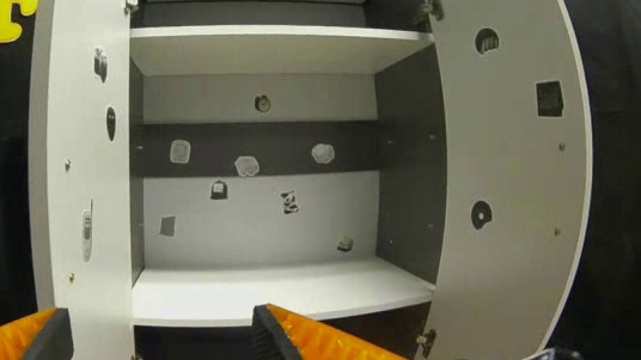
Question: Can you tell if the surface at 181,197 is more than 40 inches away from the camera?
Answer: No

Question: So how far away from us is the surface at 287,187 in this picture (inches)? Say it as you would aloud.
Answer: Thirty-one inches

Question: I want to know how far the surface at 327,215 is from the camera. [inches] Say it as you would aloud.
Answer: Thirty-two inches

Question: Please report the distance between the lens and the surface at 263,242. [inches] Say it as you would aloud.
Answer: Thirty-one inches

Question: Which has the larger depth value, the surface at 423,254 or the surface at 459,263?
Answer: The surface at 423,254

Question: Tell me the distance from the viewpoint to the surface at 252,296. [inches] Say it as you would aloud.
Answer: Twenty-three inches

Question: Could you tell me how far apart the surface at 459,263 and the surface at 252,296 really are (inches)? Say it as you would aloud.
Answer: Thirteen inches

